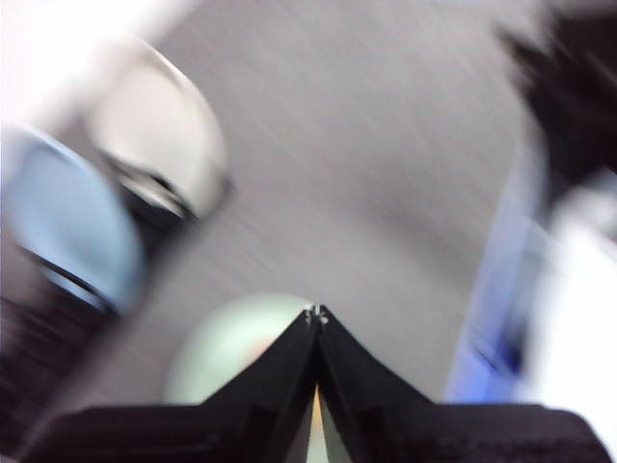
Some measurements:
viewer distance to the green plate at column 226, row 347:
465 mm
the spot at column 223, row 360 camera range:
458 mm
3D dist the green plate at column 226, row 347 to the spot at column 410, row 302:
202 mm
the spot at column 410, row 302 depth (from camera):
471 mm
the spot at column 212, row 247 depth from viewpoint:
553 mm
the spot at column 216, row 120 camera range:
697 mm
